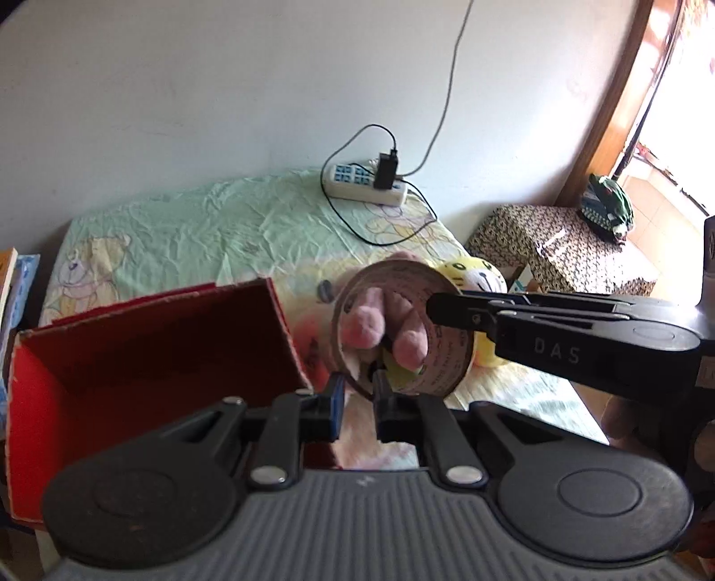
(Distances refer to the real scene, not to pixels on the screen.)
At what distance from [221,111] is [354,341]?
0.53 meters

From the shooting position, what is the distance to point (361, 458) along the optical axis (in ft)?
1.08

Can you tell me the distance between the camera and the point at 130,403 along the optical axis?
0.30 metres

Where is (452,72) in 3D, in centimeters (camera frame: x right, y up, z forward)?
(20.4, 54.9, 65.7)

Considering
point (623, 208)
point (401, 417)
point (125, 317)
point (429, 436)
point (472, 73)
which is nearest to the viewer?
point (429, 436)

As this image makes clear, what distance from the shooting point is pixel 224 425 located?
0.252 ft

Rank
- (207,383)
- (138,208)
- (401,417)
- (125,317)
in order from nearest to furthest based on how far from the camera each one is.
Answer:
(401,417) → (125,317) → (207,383) → (138,208)

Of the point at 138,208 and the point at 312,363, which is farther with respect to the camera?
the point at 138,208

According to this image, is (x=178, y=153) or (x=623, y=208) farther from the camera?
(x=623, y=208)

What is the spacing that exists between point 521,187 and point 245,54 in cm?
102.3

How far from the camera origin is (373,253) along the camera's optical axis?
0.56m

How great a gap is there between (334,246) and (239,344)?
25.9 cm

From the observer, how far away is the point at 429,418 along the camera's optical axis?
85 mm

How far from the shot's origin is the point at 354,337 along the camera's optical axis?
1.017 ft

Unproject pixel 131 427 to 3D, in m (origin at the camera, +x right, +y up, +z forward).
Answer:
(-0.268, -0.147, 0.284)

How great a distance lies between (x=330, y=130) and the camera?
667mm

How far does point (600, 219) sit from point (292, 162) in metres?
1.20

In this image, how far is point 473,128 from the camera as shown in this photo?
81.9 cm

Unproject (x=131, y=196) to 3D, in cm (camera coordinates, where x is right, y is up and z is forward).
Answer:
(-49.4, 21.1, 54.1)

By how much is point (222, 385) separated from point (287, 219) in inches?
13.28

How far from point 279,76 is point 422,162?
0.46 m

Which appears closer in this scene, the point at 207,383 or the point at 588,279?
the point at 207,383

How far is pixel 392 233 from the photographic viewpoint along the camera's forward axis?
606mm
